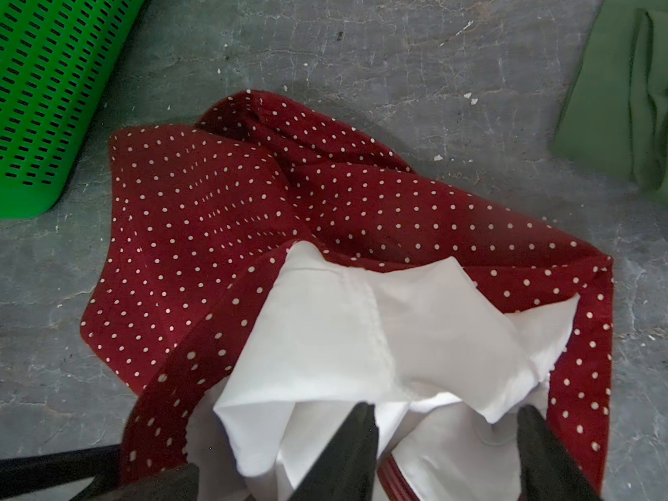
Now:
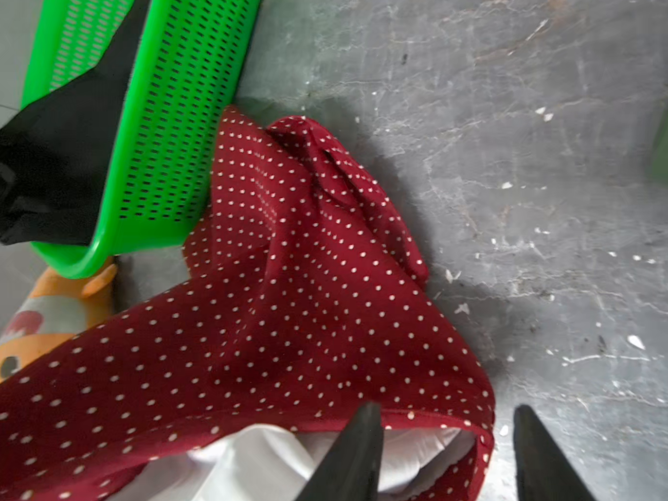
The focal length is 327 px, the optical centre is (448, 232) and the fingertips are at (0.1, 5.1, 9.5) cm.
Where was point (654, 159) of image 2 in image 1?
[556, 140]
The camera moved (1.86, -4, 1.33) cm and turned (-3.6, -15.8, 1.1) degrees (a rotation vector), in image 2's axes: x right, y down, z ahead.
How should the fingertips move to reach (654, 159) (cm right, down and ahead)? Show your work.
Match in image 1: (556, 140)
Lens distortion: small
Without the rotation = (556, 140) rotated by (3.6, 15.8, -1.1) degrees = (671, 98)
Disparity in y = 98 − 159 = -61 px
Pixels from centre = 98 − 232 = -134 px
Depth = (focal length × move down − pixels from centre × move ahead) ÷ disparity = (327 × (-4) − (-134) × 1.33) ÷ (-61) = (-1308 − (-178.22)) ÷ (-61) = -1129.78 ÷ (-61) = 18.5 cm
Right of the camera ≈ 11.7 cm
Down from the camera ≈ -3.9 cm
Offset = (right, down, depth) − fingertips = (11.7, -3.9, 18.5) − (0.1, 5.1, 9.5) = (11.6, -9.0, 9.0) cm
Between the fingers? no
